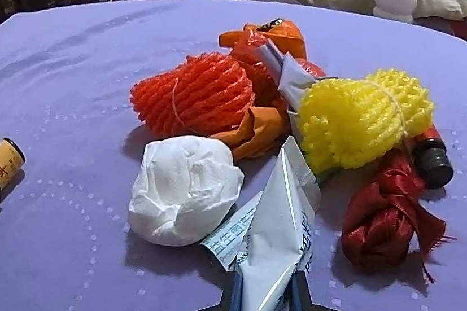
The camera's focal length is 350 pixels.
**After mirroring the image left-to-right, would the grey-white plastic wrapper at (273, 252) sit to the right or left of the white tissue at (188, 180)?**
Left

**Is a leftward move in the image the correct choice for getting from the grey-white plastic wrapper to the white tissue?**
Yes

**Cutting a taut straight cable from the camera to each object, which object, the dark small bottle at (427, 147) or the grey-white plastic wrapper, gets the shorter cable?**
The grey-white plastic wrapper

**If detections are sorted by top-left-origin y in ascending order, which comes first, the grey-white plastic wrapper or the dark small bottle at (427, 147)?**
The dark small bottle

